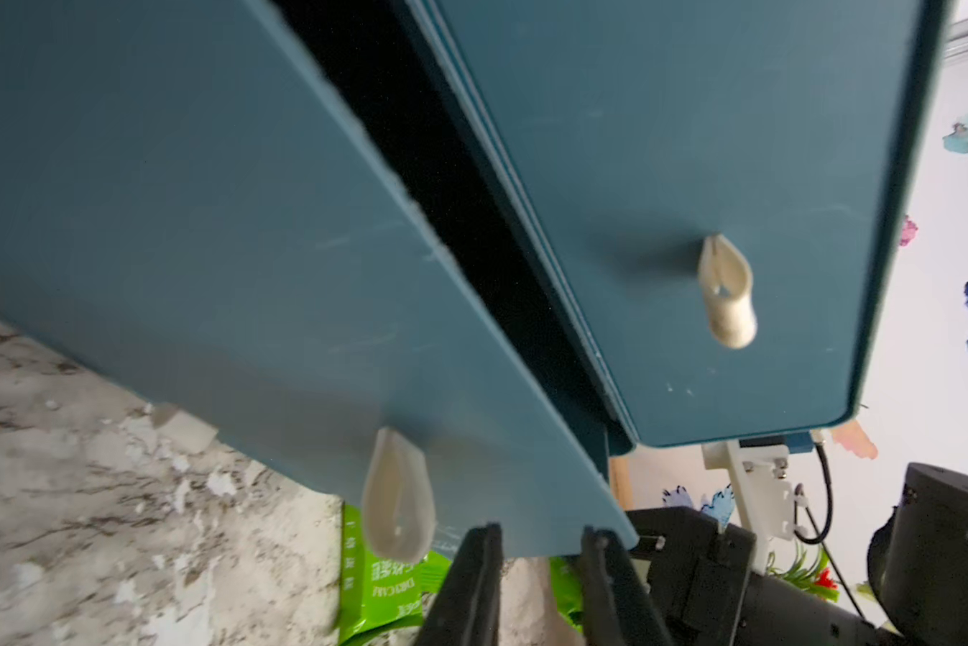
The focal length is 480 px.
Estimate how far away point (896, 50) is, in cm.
7.5
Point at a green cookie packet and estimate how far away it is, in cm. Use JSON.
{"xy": [383, 585], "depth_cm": 23.3}
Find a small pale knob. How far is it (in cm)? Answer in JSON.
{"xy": [723, 267], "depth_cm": 9.8}
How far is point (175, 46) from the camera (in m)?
0.048
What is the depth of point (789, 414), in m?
0.163
